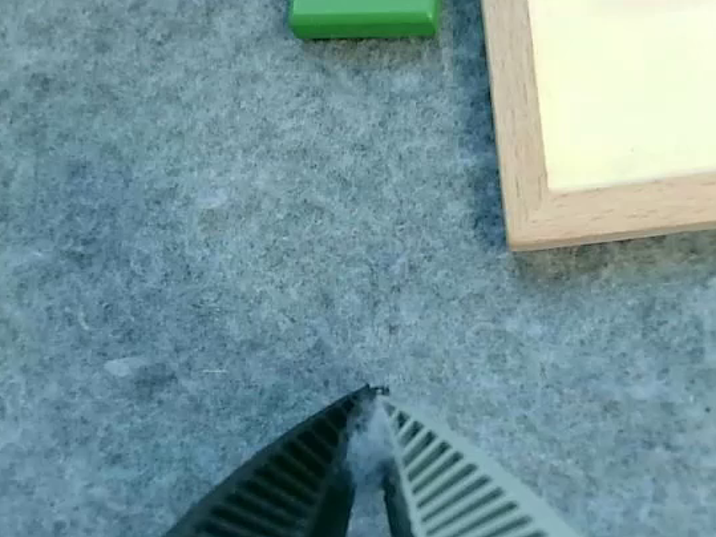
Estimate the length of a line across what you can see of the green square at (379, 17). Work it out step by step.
True size ~ 3.6 cm
Edge pixels: (288, 17), (439, 17)
Apparent size = 439 - 288 = 151 px
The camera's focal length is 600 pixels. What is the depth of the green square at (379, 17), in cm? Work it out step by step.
Distance from the camera = focal length * true size / apparent size = 600 * 3.6 / 151 = 14.3 cm
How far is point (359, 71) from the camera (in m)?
0.147
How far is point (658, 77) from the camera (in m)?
0.127
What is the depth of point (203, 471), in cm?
14.4
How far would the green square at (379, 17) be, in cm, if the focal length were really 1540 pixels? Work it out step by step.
Distance from the camera = focal length * true size / apparent size = 1540 * 3.6 / 151 = 36.7 cm
